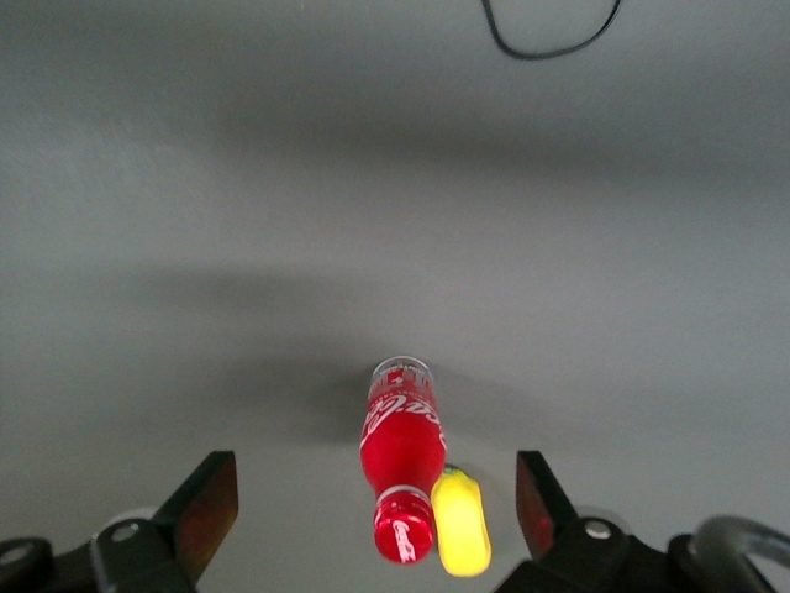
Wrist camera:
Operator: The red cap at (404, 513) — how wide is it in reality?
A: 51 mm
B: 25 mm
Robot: B
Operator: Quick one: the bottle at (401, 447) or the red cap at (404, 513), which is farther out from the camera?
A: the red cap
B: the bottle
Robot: B
